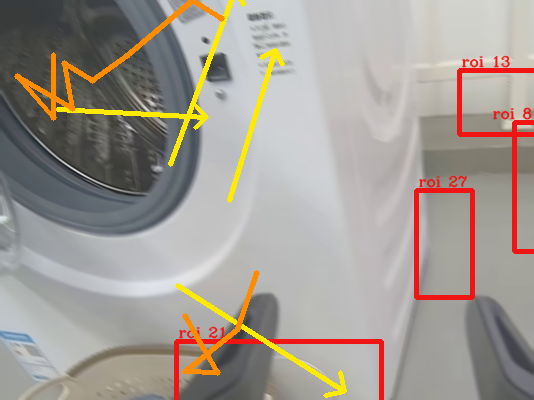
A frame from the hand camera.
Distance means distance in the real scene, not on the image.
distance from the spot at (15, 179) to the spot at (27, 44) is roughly 11 inches
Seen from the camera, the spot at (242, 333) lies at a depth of 4 inches.
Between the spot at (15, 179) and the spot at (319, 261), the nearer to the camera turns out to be the spot at (319, 261).
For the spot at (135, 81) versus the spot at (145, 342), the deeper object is the spot at (135, 81).
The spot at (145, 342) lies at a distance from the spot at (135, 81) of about 19 inches.
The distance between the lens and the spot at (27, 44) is 32 inches.
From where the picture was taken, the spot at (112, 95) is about 36 inches away.
